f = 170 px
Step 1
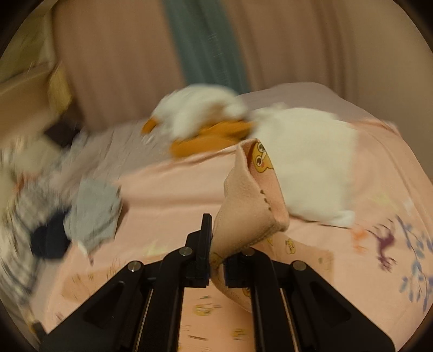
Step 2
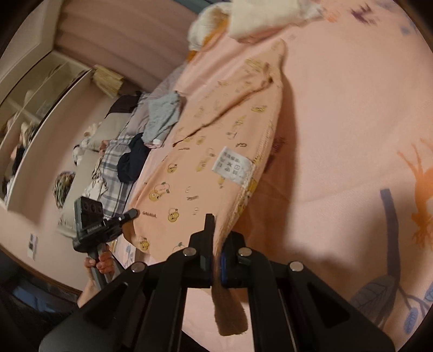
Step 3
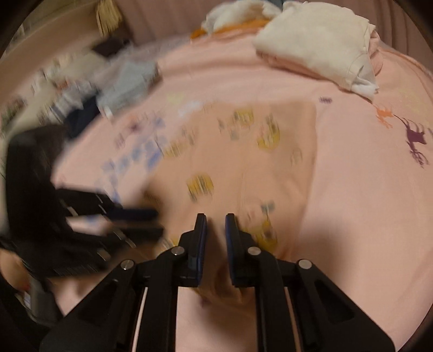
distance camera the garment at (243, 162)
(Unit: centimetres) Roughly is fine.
Approximately 18 cm.
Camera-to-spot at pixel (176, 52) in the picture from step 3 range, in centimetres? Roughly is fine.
Approximately 48 cm.
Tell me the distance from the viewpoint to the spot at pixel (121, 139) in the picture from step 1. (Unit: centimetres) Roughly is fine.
Approximately 97 cm.
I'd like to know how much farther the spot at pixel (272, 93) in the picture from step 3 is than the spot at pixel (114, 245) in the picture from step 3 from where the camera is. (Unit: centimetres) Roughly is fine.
Approximately 18 cm.
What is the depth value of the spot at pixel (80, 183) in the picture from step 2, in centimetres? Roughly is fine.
Approximately 97 cm.
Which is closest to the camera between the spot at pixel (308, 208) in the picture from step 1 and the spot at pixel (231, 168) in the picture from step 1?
The spot at pixel (308, 208) in the picture from step 1.
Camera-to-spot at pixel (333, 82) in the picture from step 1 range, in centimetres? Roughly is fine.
Approximately 84 cm.
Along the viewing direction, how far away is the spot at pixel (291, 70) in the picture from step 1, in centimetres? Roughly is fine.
Approximately 85 cm.
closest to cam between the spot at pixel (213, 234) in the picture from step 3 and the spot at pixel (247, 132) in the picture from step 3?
The spot at pixel (213, 234) in the picture from step 3.
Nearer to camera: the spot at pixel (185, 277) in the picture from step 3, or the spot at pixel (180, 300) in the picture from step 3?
The spot at pixel (185, 277) in the picture from step 3.
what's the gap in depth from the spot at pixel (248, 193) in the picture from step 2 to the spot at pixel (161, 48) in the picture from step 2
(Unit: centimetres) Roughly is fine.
Approximately 97 cm.
